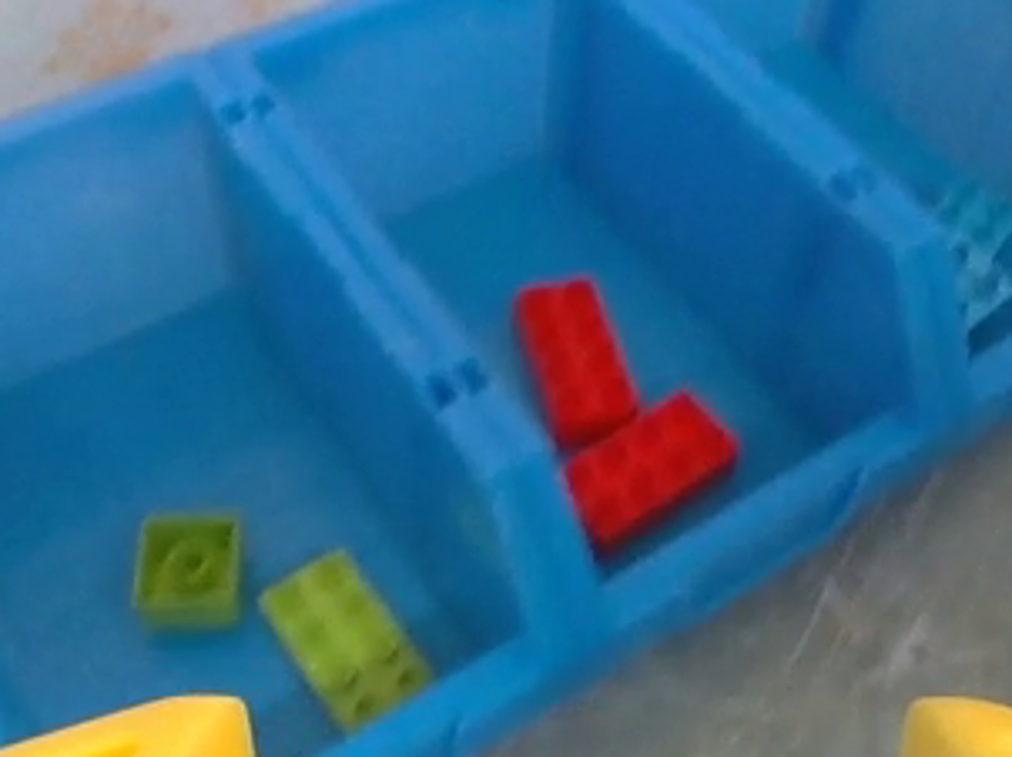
(1) If the screen darkens row by row starting at the top, which of the green brick located at (353, 654) or the small red lego located at (561, 319) goes dark first?
(1) the green brick
(2) the small red lego
Solution: (2) the small red lego
(2) If the image were flipped so that left becomes right, which side of the green brick located at (353, 654) would the small red lego located at (561, 319) be on, right or left?
(1) right
(2) left
Solution: (2) left
(3) If someone named the wrong side of the small red lego located at (561, 319) for the green brick located at (353, 654) from the camera's view, which side would the error say: right or left?
(1) left
(2) right
Solution: (2) right
